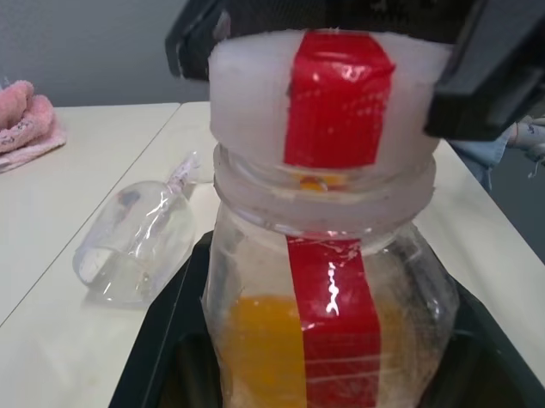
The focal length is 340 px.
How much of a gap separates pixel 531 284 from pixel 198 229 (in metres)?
0.279

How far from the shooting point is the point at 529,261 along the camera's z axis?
272 millimetres

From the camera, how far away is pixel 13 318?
10.15 inches

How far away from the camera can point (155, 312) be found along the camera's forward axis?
0.064 m

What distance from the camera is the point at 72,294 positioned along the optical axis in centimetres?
27.3

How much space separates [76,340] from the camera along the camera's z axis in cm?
23.8

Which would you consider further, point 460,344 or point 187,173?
point 187,173

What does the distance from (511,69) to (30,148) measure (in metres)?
0.577

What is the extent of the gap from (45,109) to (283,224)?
23.17 inches

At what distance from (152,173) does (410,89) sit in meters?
0.408

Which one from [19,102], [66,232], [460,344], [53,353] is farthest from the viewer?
[19,102]

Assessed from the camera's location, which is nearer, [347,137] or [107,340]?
[347,137]

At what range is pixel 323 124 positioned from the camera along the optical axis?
6.2cm

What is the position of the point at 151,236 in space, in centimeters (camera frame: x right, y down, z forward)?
(-9.3, 2.5, 26.1)

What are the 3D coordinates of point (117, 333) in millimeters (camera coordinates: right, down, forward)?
(-110, 93, 240)

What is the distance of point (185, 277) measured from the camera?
0.229 ft

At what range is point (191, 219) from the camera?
1.032 ft

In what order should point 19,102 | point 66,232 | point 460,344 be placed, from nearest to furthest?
point 460,344
point 66,232
point 19,102

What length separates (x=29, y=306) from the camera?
266mm

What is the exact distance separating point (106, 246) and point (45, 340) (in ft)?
0.271

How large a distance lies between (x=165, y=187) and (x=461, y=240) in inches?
10.16

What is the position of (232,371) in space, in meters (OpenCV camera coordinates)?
(-0.007, 0.030, 0.060)

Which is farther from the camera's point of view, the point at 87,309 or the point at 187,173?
the point at 187,173
